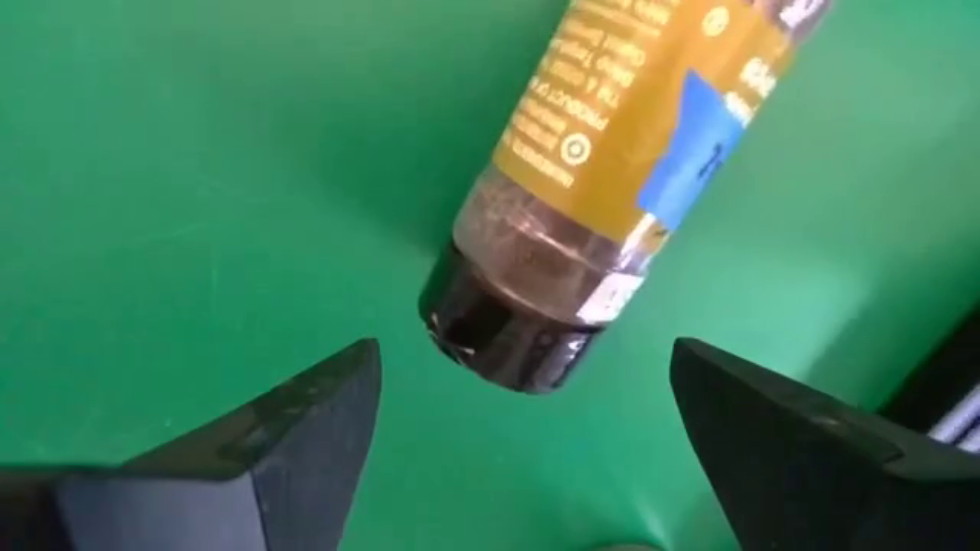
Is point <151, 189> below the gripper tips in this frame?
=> No.
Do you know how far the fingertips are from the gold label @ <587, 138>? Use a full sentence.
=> The separation between the fingertips and the gold label @ <587, 138> measures 47 millimetres.
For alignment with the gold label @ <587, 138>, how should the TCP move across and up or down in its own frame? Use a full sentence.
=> Move the gripper 9 millimetres to the right and 46 millimetres up.
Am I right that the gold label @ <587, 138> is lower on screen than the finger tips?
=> No.
